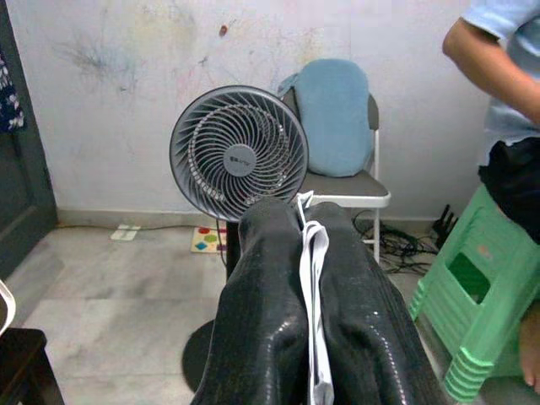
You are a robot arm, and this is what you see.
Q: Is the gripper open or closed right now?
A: It looks closed.
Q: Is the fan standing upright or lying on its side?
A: Standing upright.
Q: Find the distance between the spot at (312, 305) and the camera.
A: 0.061 m
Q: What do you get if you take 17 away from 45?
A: Taking 17 away from 45 leaves 28.
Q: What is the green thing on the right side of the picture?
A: It is a green plastic stool.
